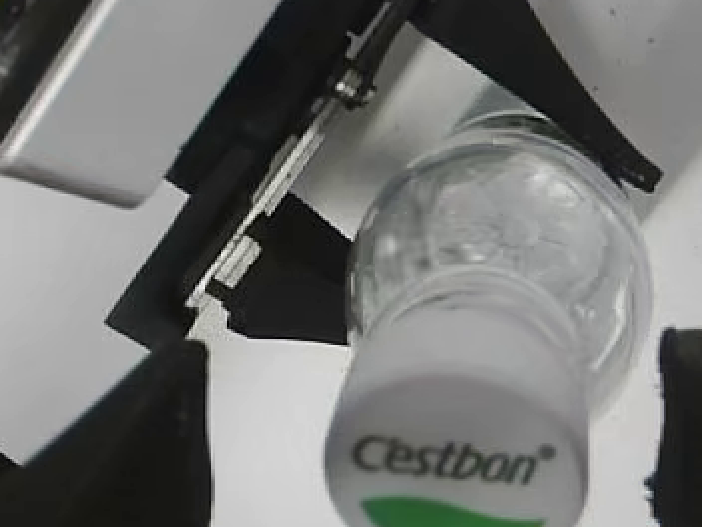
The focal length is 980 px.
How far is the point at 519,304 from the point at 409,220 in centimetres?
5.4

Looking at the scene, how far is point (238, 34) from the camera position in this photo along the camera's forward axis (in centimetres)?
15.0

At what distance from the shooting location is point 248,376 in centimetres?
33.1

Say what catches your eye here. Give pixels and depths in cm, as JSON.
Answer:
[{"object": "cap", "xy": [453, 466], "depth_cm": 11.4}]

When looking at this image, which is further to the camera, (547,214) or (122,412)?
(547,214)

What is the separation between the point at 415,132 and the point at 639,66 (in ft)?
0.22

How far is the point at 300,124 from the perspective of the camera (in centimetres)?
22.3

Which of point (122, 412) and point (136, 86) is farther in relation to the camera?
point (136, 86)

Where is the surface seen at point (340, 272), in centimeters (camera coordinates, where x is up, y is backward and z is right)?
(-0.2, -23.9, -0.3)

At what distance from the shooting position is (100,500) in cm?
9.0

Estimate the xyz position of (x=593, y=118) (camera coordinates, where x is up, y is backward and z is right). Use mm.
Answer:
(34, -222, 56)

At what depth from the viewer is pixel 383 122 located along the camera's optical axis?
29.4 centimetres

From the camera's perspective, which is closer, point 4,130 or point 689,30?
point 4,130

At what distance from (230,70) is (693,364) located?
0.275 ft

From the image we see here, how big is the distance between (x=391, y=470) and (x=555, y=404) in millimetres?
21

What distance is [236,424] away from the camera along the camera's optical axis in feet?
1.10

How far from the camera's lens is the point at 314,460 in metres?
0.33

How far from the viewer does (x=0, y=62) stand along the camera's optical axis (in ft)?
0.50
